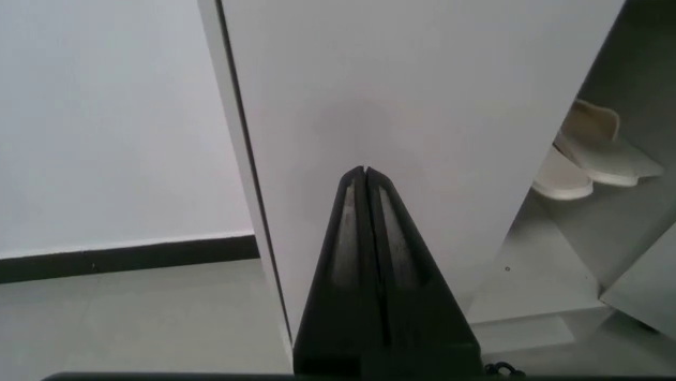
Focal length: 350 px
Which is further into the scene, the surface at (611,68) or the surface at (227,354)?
the surface at (227,354)
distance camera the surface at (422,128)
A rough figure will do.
250 mm
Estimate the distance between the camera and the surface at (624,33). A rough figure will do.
477 mm
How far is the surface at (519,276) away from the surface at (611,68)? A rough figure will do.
330 mm
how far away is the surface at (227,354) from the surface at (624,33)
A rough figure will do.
774 mm
